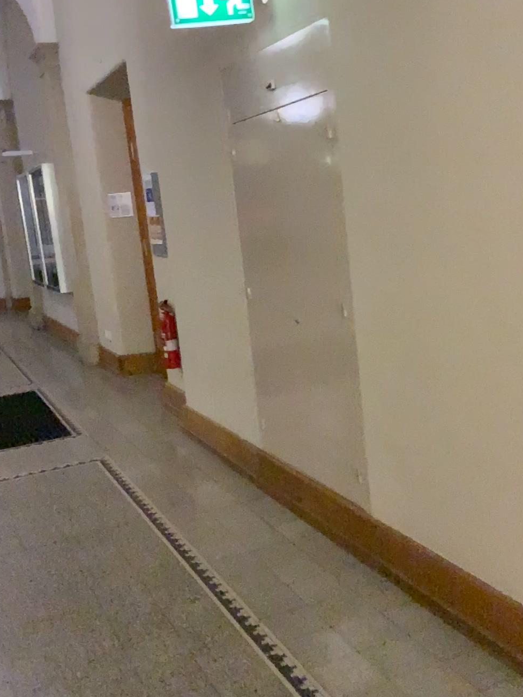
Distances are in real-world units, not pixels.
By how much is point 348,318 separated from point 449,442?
0.74 meters

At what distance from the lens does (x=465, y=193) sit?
2622 millimetres

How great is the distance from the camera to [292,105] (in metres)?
3.63

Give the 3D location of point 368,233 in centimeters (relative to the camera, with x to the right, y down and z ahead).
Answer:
(40, -43, 319)

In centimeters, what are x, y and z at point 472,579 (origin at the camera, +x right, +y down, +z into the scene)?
(72, 79, 293)

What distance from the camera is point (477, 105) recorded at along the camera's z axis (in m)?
2.49

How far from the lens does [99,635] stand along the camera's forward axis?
3.23 metres

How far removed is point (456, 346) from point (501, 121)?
0.76 metres

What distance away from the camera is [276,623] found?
317 cm

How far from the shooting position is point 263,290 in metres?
4.25

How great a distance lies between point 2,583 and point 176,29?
256cm

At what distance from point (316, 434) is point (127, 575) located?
104cm

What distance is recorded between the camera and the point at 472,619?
9.55 feet

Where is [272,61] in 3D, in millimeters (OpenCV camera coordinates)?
(48, -1269, 3746)

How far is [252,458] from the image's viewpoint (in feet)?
15.5

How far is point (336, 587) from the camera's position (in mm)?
3430
